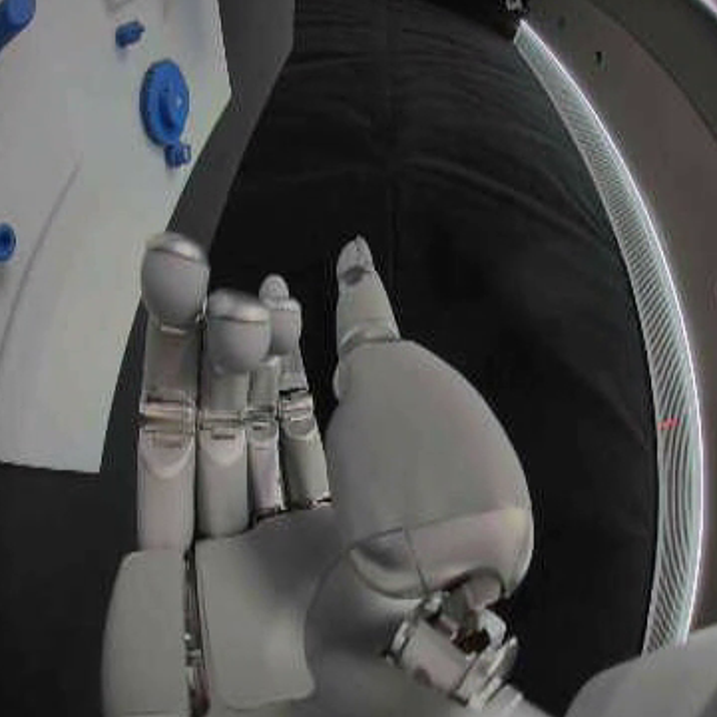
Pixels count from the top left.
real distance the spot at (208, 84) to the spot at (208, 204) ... 0.12 m
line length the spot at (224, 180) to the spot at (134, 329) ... 0.23 m
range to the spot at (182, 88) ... 0.15 m
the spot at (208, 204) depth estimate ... 0.29 m
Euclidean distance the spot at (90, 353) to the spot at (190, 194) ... 0.19 m
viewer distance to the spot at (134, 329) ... 0.18 m
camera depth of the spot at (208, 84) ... 0.20 m
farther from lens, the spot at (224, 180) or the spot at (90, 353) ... The spot at (224, 180)
